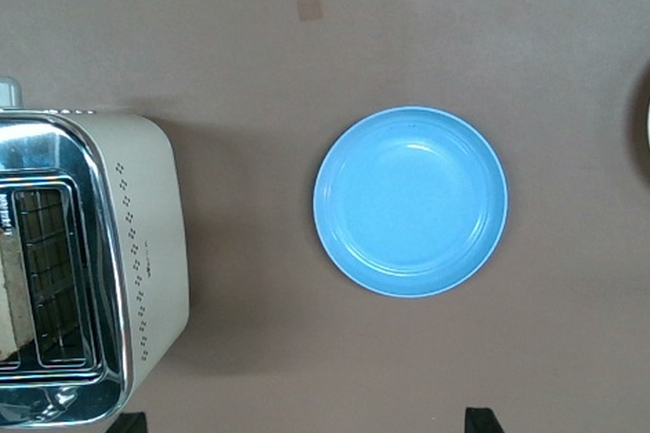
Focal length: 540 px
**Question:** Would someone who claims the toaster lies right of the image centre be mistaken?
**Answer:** yes

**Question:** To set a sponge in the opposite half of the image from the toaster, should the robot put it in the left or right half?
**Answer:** right

